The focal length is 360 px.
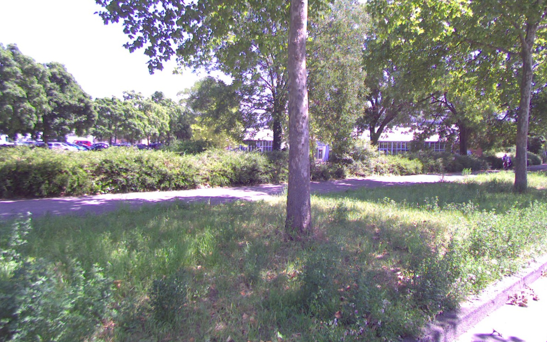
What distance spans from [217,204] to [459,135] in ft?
136

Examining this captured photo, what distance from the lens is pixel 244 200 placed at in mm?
9200

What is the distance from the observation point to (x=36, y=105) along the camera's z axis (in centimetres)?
2998

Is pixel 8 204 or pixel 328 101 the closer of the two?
pixel 8 204

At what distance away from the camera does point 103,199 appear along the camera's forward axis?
31.9 ft

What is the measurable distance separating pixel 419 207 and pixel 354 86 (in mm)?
9872

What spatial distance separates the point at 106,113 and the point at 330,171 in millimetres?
55261

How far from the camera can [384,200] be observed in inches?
376

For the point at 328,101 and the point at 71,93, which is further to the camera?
the point at 71,93

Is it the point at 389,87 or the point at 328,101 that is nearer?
the point at 328,101

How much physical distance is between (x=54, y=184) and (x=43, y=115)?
3146cm

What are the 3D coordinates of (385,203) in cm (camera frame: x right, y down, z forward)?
(267, 74, 859)

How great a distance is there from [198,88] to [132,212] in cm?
1404

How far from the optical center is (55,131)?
119ft

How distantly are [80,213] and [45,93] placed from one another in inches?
1245

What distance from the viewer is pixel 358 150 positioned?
19912mm

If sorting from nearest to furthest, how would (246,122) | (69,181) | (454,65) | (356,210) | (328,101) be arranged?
(356,210) < (69,181) < (454,65) < (328,101) < (246,122)

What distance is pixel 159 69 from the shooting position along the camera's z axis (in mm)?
7247

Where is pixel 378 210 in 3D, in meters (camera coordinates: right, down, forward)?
(2.34, 0.84, 8.04)

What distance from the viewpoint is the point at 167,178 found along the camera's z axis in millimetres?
11990

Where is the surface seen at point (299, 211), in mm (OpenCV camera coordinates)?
(591, 867, 8104)

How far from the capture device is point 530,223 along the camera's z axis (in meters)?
6.88

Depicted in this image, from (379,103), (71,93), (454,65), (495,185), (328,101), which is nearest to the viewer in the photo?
(495,185)
